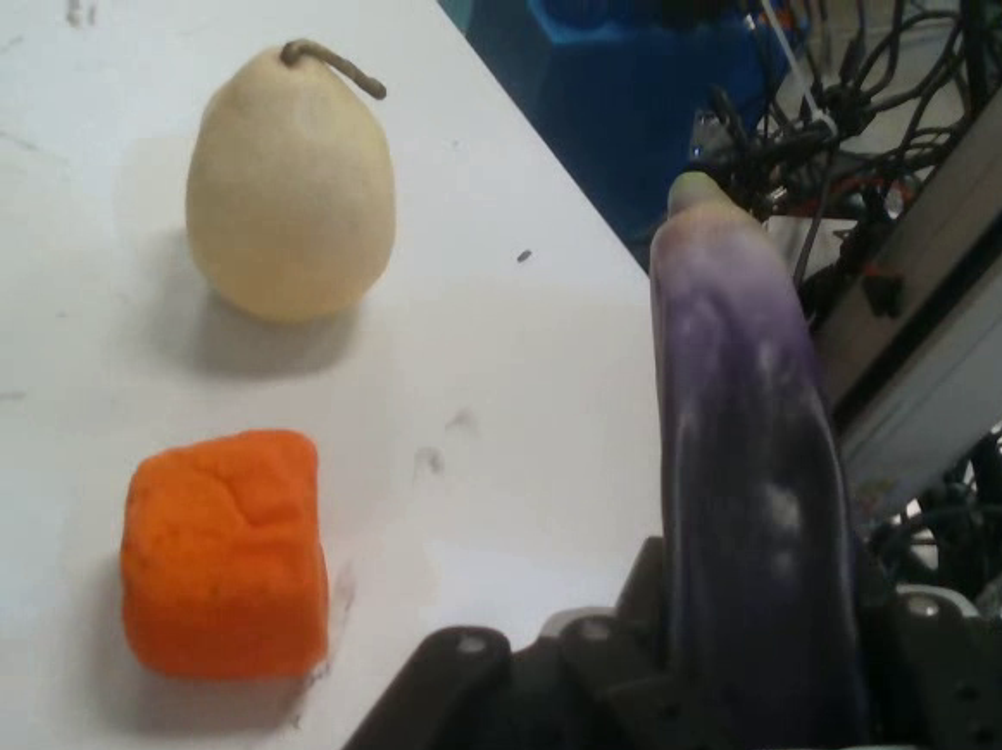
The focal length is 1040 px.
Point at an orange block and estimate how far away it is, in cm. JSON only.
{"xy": [223, 550], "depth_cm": 25.3}
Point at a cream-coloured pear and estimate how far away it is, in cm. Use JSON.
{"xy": [290, 181], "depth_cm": 30.5}
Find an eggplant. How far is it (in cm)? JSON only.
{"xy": [749, 483], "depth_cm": 16.0}
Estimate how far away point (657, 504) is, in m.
0.363
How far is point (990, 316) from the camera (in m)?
0.565
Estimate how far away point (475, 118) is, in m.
0.453
